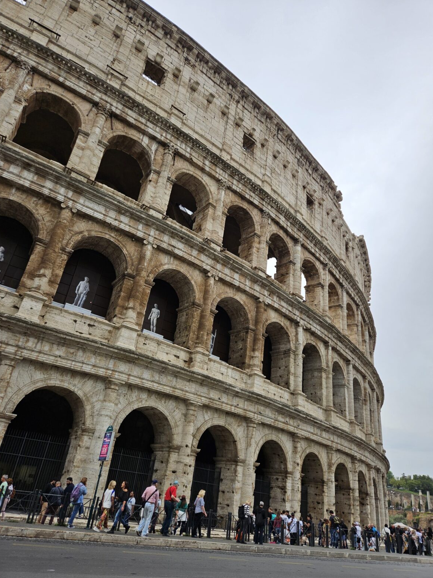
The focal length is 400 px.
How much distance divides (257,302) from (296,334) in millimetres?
3031

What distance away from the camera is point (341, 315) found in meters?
24.7

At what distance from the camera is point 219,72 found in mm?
21152

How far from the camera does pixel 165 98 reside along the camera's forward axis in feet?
60.1

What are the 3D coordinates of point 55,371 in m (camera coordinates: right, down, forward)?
(-4.64, 2.36, 11.61)

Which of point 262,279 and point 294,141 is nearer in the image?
point 262,279

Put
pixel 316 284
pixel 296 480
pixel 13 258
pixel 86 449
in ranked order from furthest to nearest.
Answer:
pixel 316 284 > pixel 296 480 > pixel 13 258 > pixel 86 449

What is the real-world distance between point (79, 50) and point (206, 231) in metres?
8.78

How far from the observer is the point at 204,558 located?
311 inches

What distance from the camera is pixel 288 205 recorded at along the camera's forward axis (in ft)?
73.9

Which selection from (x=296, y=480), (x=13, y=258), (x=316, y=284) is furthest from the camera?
(x=316, y=284)

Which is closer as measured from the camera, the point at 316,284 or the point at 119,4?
the point at 119,4

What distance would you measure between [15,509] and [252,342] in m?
9.98

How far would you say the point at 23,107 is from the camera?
46.3 ft

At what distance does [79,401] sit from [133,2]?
1777 centimetres

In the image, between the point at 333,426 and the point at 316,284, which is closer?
the point at 333,426

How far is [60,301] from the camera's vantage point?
14460mm

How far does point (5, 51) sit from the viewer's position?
46.7ft

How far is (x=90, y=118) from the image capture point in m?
15.5

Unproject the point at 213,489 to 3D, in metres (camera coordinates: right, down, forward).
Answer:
(-0.09, 7.36, 14.75)

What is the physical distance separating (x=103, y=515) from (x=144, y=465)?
3.87m

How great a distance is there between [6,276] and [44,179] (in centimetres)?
350

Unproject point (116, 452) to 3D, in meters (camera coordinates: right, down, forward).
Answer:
(-3.43, 5.62, 13.87)
